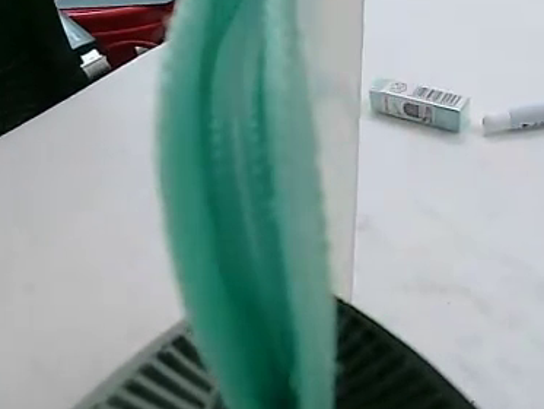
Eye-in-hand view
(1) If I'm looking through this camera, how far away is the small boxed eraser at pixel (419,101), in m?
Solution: 0.370 m
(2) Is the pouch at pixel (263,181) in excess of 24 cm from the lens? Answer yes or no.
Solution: no
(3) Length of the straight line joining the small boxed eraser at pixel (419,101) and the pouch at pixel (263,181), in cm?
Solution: 28.5 cm
